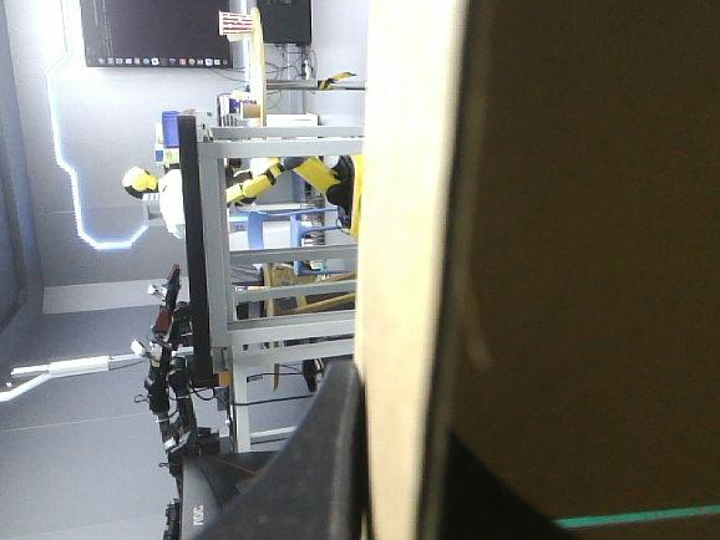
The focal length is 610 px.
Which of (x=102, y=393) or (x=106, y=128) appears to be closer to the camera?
(x=102, y=393)

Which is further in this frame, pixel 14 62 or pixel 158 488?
pixel 14 62

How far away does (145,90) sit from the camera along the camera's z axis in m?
5.96

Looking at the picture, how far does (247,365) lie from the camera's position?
194.6 centimetres

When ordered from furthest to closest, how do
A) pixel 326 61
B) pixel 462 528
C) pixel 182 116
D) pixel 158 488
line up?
pixel 326 61, pixel 158 488, pixel 182 116, pixel 462 528

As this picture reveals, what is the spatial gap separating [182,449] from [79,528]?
1041 millimetres

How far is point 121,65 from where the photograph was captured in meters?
5.84

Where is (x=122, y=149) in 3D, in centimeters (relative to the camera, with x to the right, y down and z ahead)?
(-234.5, -119.4, 610.0)

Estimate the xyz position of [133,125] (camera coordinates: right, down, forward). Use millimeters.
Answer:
(-2220, -1431, 6050)

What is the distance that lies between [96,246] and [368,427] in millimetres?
6807

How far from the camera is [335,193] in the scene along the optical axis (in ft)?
12.78

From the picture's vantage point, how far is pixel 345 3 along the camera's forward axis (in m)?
4.79

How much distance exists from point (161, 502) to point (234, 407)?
122.8 cm

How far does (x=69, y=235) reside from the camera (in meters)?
6.24

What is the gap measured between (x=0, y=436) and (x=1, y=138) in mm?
3296

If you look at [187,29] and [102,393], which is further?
[187,29]

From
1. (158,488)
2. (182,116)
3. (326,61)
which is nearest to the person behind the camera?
(182,116)

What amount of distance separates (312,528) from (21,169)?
6.71 meters

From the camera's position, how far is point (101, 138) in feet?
19.74

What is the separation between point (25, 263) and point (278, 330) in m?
5.12

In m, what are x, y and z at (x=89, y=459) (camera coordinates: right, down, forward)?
(-1.400, 0.981, 3.271)

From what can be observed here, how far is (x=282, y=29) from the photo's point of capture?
5829 mm

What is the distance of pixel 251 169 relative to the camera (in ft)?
11.72
